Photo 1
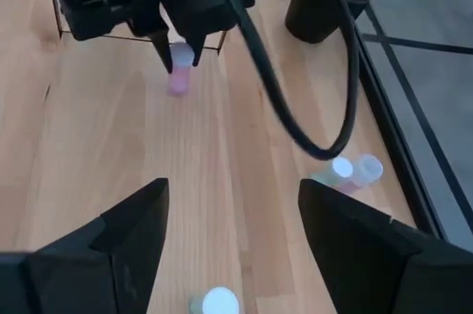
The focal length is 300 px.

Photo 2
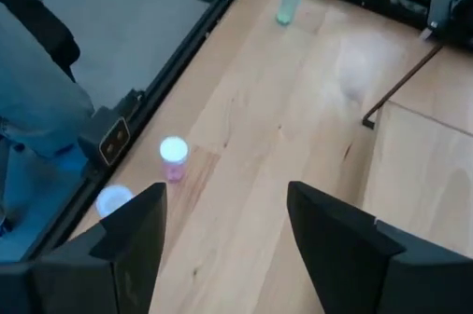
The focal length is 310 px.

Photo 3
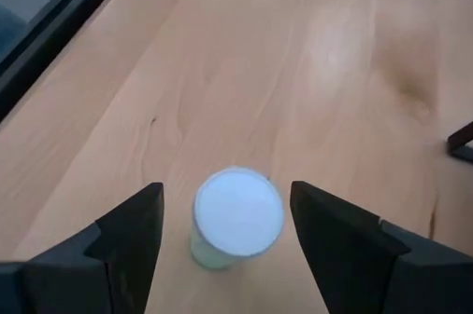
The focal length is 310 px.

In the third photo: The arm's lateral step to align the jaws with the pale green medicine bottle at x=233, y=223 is 0.2 cm left.
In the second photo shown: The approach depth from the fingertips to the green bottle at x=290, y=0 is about 38.7 cm.
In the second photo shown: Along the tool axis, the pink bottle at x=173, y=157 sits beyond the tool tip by 16.6 cm.
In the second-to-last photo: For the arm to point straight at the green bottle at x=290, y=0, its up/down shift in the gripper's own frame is 9.9 cm up.
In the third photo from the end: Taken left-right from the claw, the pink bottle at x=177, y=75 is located 4.1 cm left.
